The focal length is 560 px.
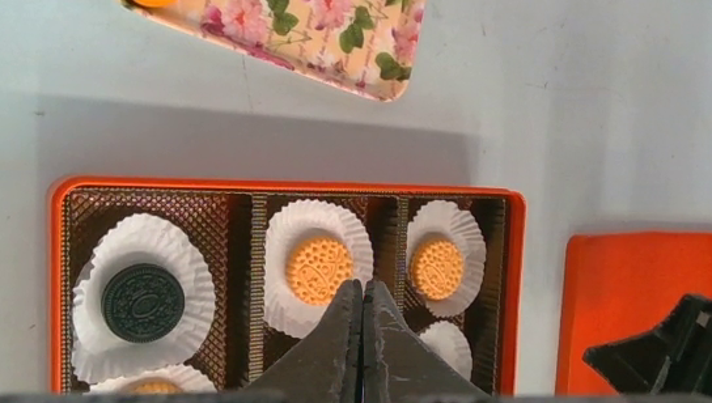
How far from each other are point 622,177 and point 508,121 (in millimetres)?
180

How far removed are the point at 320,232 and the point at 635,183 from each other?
1.289 ft

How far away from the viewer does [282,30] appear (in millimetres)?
379

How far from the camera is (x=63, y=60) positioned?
31.7cm

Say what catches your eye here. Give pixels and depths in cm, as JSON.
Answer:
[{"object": "box", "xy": [58, 288], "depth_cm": 27.5}]

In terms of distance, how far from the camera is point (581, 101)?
54.8 centimetres

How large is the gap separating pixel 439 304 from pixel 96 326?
0.250m

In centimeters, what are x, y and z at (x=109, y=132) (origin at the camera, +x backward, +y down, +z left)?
(-33.0, -4.0, 14.3)

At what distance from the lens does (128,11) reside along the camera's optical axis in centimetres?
33.3

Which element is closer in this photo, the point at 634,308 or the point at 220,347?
the point at 220,347

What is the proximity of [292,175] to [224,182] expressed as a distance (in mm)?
89

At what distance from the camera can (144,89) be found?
0.339m

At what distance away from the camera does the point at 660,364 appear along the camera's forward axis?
42.0 centimetres

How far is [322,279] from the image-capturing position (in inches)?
15.38

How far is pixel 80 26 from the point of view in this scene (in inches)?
12.59

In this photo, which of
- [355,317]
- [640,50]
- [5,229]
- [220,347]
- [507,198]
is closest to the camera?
[355,317]

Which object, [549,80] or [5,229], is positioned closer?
[5,229]

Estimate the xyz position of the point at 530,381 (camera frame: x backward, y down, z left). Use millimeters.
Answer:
(-534, 175, -170)
